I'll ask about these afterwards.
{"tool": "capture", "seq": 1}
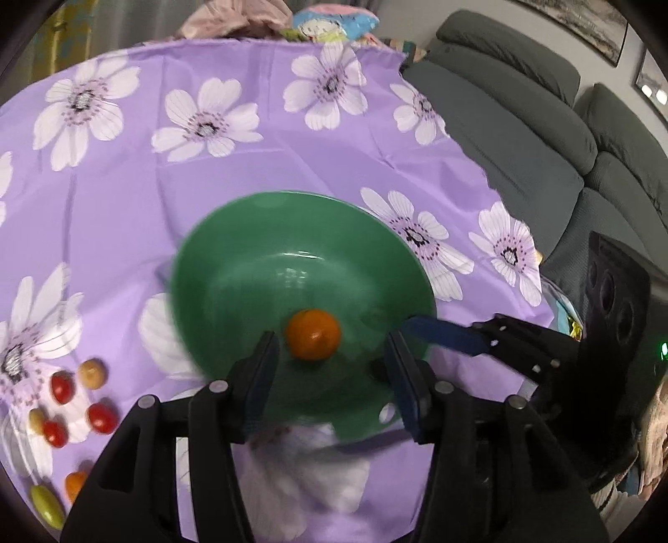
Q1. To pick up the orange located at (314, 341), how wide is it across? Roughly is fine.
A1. about 47 mm

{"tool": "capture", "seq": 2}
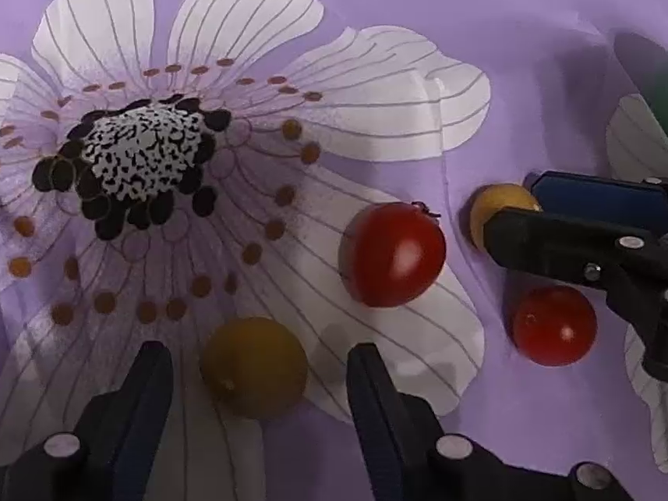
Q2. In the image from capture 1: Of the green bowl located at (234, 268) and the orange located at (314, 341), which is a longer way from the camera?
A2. the green bowl

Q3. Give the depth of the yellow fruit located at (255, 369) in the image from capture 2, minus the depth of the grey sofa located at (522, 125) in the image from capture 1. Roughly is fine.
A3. -408 mm

